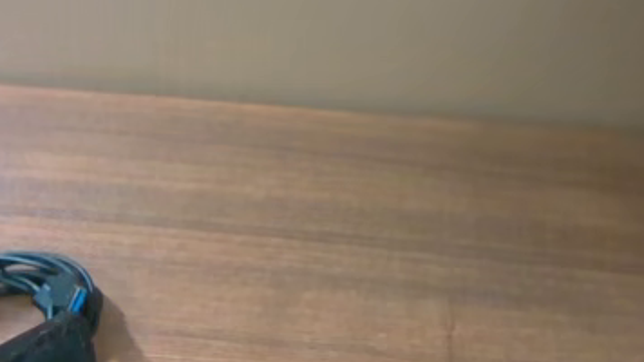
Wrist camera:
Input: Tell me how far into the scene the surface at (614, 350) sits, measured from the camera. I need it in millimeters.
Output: Close to 345 millimeters.
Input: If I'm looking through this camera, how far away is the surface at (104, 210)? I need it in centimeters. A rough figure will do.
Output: Approximately 46 centimeters.
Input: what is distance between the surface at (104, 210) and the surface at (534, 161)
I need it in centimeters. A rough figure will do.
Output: ~38 centimeters
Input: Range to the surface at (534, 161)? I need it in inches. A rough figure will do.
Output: It's 21 inches away.
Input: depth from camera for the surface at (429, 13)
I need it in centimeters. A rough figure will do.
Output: 58 centimeters from the camera.
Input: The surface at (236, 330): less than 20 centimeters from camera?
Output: No.
